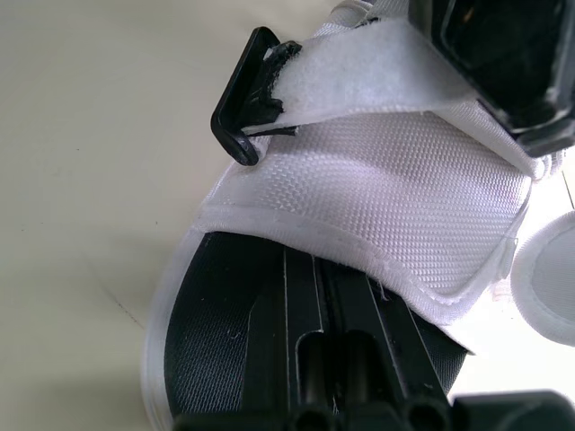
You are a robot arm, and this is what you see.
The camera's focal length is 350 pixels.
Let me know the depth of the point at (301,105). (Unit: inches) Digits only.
2.7
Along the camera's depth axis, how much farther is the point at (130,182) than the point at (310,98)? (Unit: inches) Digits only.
2.7
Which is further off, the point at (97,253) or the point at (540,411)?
point at (97,253)
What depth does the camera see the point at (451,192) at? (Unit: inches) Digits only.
3.8
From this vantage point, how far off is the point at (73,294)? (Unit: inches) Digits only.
4.7
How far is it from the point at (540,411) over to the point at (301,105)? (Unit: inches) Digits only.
2.4
